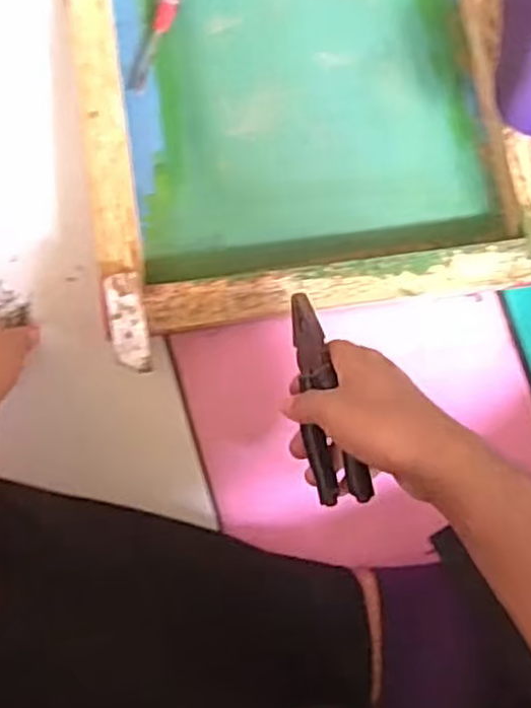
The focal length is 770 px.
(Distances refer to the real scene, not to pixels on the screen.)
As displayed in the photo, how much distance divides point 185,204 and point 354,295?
0.160 metres

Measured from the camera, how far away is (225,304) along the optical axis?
0.594m

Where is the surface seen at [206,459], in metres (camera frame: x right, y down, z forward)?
(-0.046, 0.082, 0.621)

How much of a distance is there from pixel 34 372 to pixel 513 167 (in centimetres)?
42.0

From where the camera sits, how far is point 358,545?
59.9 centimetres

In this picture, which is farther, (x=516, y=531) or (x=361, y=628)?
(x=361, y=628)

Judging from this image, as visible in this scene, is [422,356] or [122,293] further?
[422,356]

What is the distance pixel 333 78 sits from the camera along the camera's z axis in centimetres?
65.1

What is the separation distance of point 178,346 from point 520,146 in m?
0.322

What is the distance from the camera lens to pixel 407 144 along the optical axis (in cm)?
65.2

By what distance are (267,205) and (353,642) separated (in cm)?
34.0

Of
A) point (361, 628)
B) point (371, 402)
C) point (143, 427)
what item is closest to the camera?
point (371, 402)

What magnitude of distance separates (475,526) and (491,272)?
0.234 m

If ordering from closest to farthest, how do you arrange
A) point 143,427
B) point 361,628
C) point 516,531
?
1. point 516,531
2. point 361,628
3. point 143,427

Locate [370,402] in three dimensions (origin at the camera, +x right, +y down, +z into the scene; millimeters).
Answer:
(65, 29, 484)

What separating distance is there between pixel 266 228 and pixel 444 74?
0.205 metres

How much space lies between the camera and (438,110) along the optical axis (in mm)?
650

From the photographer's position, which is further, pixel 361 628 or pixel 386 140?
pixel 386 140

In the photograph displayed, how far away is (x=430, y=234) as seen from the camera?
0.656 metres

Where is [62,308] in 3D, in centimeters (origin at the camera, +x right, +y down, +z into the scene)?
(-16.4, -3.7, 62.2)

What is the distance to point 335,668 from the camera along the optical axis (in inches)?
21.21

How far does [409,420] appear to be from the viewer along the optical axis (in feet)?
1.525

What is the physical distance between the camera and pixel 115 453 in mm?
623
